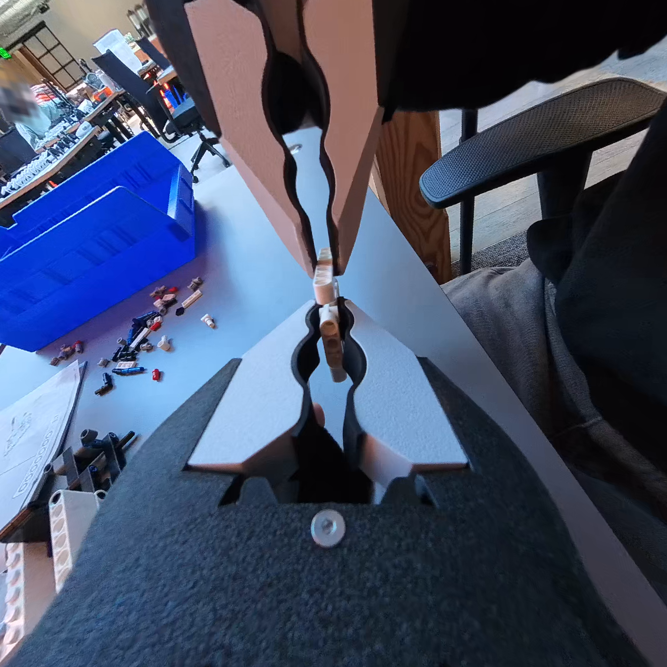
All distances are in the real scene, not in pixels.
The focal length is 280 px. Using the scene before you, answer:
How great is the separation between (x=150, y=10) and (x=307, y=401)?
14.4 centimetres

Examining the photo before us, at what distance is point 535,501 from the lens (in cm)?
5.7

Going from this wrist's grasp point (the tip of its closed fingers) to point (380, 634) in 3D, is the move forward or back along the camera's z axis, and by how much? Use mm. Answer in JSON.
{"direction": "back", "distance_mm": 114}

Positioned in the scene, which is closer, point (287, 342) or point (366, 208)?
point (287, 342)

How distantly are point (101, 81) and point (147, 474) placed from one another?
552.0cm

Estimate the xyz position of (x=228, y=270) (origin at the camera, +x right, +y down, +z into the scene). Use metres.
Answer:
(-0.117, -0.070, 0.312)

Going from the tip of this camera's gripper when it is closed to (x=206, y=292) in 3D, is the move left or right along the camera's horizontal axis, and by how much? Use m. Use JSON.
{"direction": "left", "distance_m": 0.138}

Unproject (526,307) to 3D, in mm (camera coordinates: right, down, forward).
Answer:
(206, -27, 299)

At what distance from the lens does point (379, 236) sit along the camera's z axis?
9.83 inches

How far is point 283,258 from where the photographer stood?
0.29 metres

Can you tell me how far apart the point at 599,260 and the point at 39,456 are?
1.583ft

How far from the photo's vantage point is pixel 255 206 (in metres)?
0.37

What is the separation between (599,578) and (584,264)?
7.93 inches

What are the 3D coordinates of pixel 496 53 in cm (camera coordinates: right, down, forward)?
(11.4, -19.5, 19.5)

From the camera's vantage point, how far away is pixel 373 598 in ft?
0.14

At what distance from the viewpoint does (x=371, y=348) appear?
0.10 meters

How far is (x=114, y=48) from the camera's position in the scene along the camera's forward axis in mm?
3894

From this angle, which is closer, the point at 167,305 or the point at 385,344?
the point at 385,344

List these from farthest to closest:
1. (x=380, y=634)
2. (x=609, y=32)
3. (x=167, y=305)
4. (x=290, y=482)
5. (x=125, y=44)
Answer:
(x=125, y=44), (x=167, y=305), (x=609, y=32), (x=290, y=482), (x=380, y=634)

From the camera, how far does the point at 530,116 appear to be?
12.43 inches

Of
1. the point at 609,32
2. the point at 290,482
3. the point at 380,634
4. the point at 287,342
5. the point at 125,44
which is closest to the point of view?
the point at 380,634

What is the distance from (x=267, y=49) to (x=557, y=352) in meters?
0.31

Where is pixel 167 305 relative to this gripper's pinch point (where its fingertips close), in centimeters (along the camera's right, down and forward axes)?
(-18.7, -1.7, 16.3)

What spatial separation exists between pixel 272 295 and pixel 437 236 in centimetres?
77.4

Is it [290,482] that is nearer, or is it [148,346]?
[290,482]

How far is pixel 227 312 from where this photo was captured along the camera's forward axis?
27.2 cm

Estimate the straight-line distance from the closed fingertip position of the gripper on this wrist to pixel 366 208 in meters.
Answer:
0.17
